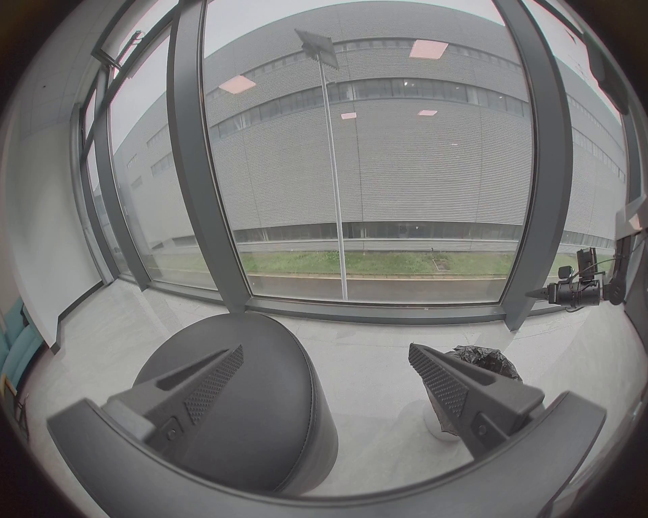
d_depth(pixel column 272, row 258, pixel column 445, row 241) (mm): 228
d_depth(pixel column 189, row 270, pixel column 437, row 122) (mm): 664
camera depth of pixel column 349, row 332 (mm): 762
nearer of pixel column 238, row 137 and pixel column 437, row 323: pixel column 238, row 137
